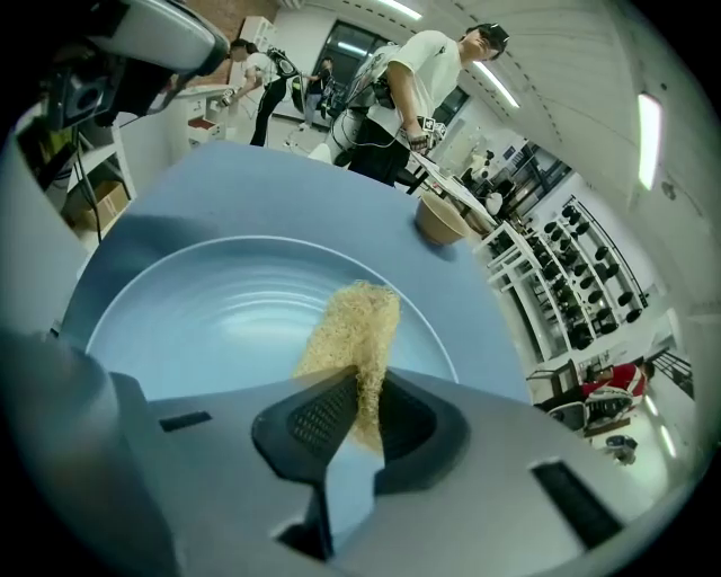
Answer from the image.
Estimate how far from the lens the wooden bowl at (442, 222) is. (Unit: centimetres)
24 centimetres
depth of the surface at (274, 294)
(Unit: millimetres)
118 millimetres
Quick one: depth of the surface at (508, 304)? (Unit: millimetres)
2156 millimetres
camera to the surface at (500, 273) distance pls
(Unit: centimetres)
177 centimetres
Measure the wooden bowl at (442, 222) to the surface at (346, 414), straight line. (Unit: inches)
10 inches
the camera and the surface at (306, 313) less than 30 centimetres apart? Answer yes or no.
yes
